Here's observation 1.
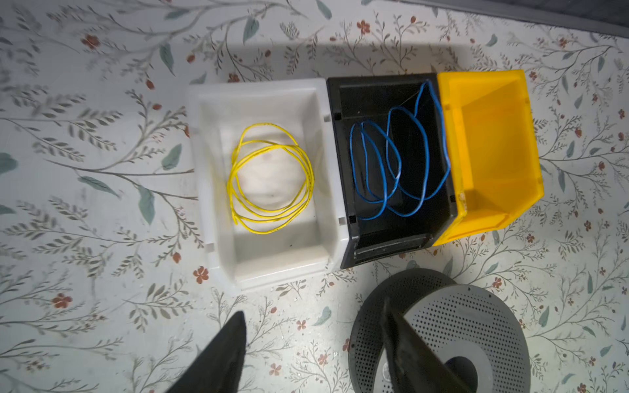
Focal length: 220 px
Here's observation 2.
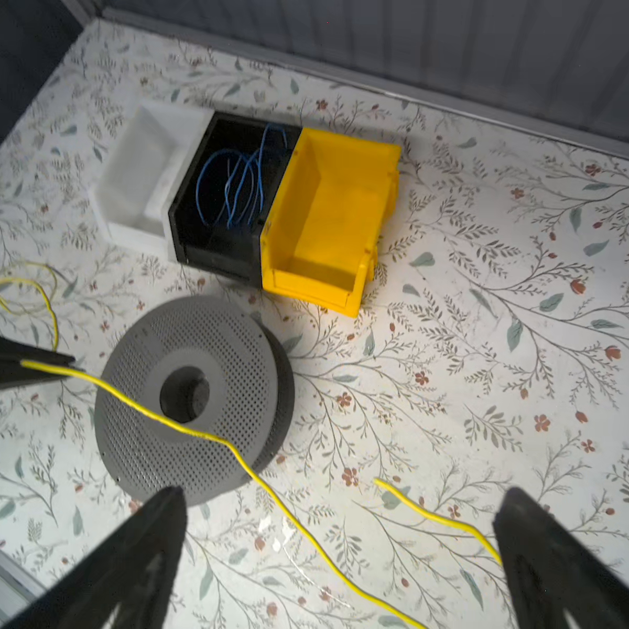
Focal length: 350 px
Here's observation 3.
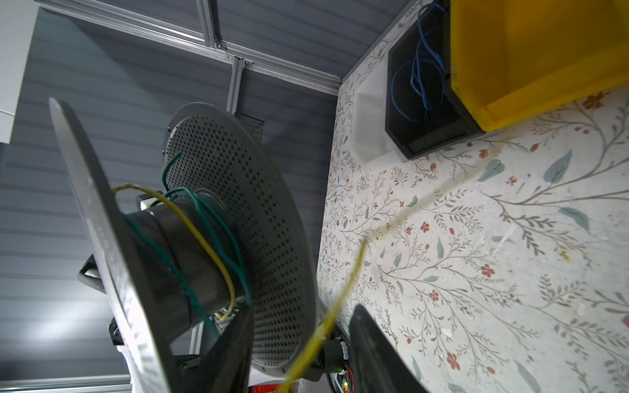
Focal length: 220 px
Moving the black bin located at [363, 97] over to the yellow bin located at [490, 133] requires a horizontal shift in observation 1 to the right.
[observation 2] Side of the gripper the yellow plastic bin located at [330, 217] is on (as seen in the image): left
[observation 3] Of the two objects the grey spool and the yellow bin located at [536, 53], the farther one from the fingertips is the yellow bin.
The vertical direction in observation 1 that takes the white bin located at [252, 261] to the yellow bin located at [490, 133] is up.
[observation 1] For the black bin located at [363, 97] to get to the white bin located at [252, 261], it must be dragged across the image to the left.
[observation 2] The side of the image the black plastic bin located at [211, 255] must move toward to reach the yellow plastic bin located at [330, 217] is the right.
